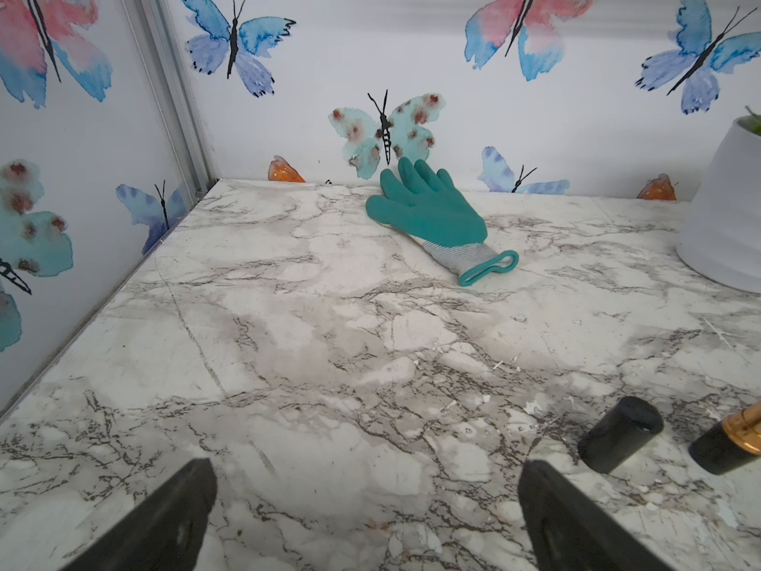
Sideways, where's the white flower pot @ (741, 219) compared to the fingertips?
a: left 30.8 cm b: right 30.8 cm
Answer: b
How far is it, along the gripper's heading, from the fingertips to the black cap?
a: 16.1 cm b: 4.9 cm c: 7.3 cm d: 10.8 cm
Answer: b
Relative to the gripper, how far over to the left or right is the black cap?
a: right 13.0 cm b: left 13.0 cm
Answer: a
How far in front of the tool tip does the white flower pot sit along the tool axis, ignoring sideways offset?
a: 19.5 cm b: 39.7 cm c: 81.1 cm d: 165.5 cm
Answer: a
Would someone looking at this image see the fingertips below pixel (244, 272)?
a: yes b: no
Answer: a
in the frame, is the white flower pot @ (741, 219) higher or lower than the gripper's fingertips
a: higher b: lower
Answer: a
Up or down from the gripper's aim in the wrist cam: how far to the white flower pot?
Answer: Up 2.0 cm
